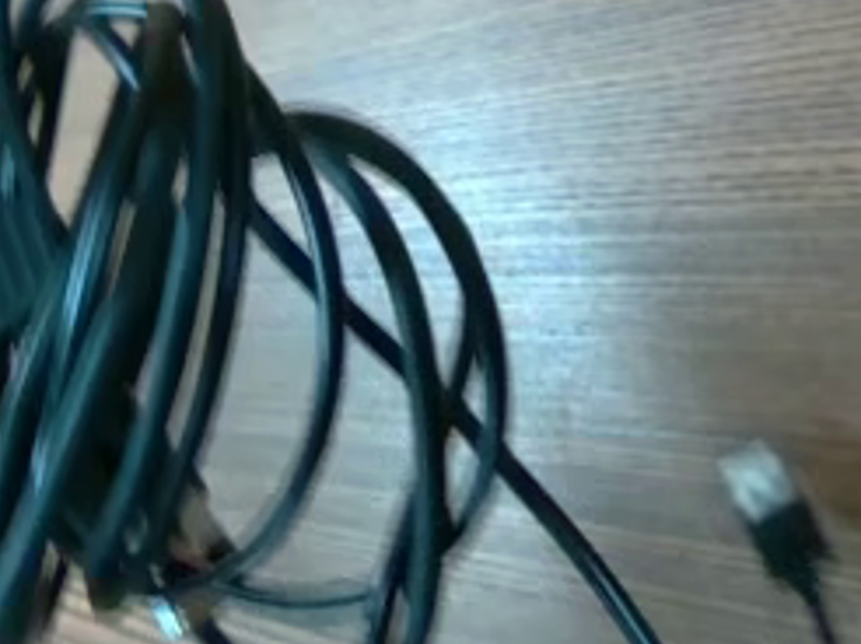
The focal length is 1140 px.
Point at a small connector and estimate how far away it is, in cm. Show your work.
Position in the image: (764, 488)
Opposite edges: (741, 448), (818, 594)
Apparent size = sqrt((818 - 741)^2 + (594 - 448)^2) = 165 px
True size: about 3.6 cm
Distance from the camera = focal length * true size / apparent size = 1140 * 3.6 / 165 = 24.9 cm
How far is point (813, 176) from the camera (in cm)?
26.5
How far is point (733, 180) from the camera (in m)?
0.278
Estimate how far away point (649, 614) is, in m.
0.277
